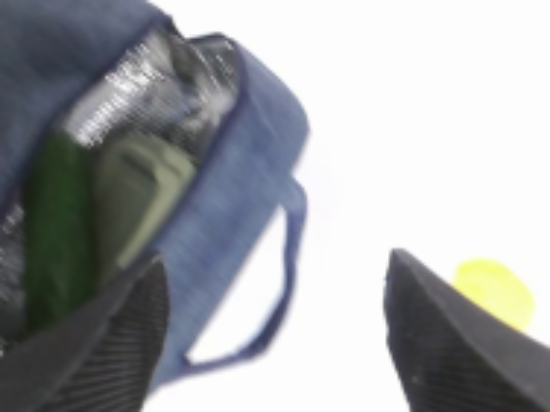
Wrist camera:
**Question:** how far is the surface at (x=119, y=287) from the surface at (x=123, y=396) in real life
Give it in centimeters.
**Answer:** Somewhere around 2.3 centimetres.

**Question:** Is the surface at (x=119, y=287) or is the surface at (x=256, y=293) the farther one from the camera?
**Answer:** The surface at (x=256, y=293).

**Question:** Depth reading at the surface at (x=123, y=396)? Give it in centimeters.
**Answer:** The camera is 9.0 centimetres from the surface at (x=123, y=396).

